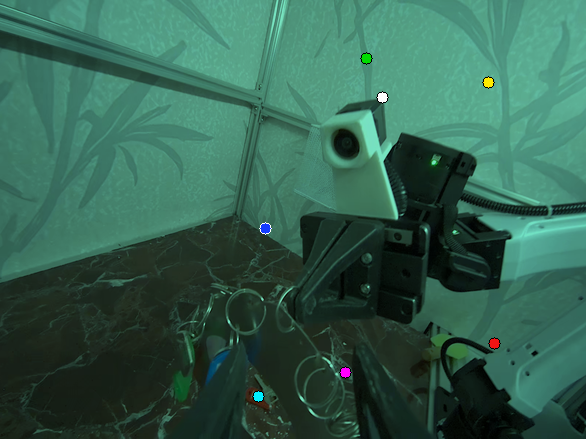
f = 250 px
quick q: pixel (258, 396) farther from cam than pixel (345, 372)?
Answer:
no
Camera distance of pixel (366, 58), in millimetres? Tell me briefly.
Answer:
Maybe 649 mm.
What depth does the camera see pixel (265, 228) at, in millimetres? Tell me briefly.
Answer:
Its depth is about 930 mm.
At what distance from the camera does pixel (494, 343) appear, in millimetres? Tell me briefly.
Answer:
Close to 624 mm.
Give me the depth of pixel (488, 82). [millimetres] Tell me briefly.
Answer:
Somewhere near 534 mm.
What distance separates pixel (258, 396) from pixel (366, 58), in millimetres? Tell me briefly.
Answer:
They're about 752 mm apart.
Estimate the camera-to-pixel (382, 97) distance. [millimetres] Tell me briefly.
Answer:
Close to 647 mm.
